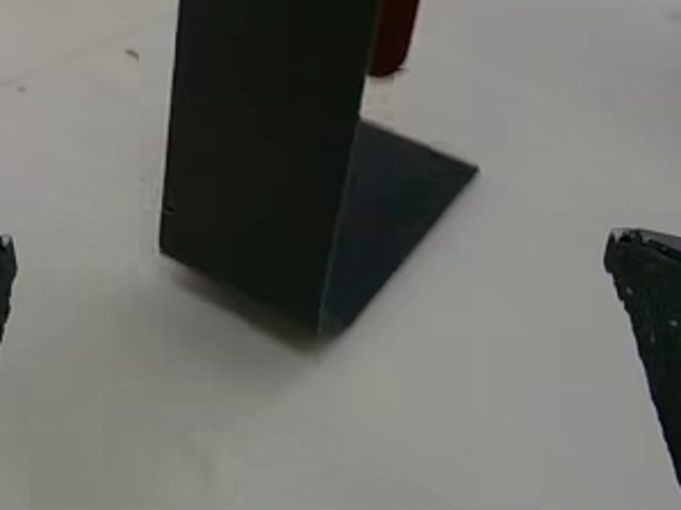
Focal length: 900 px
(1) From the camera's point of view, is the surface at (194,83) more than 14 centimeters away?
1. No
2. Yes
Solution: 2
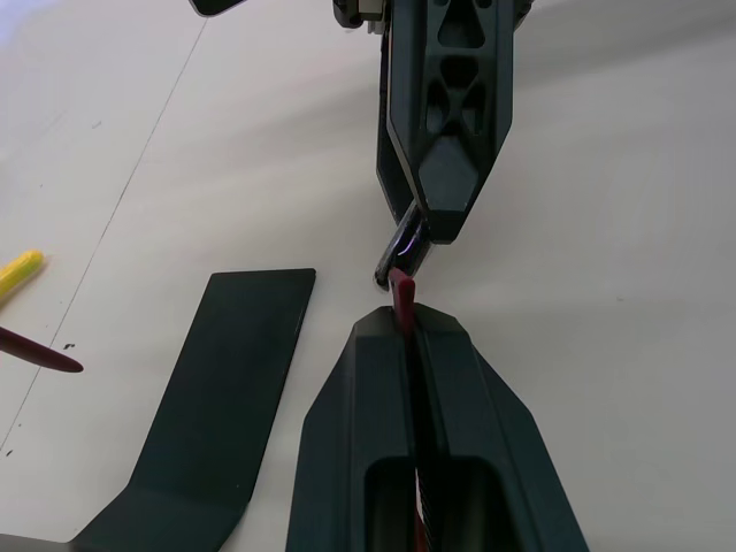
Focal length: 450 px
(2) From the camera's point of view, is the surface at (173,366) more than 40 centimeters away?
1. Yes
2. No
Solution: 2
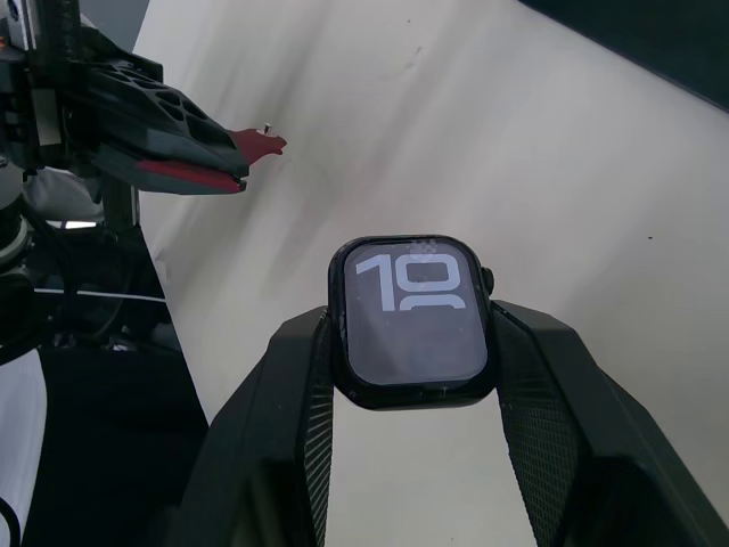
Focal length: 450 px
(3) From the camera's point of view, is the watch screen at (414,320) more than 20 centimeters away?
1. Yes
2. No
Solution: 2
